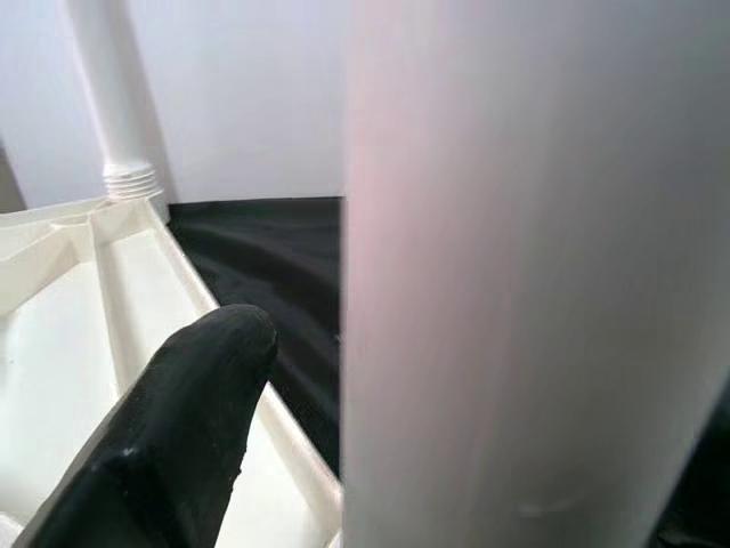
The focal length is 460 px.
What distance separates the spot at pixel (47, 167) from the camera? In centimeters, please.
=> 45.8cm
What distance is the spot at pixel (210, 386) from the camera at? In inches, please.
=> 2.8in
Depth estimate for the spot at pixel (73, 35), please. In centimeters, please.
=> 40.2cm
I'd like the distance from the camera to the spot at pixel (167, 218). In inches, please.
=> 19.5in
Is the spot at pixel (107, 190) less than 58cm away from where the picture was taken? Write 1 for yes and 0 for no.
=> 1
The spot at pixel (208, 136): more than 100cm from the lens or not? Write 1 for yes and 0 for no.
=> 0
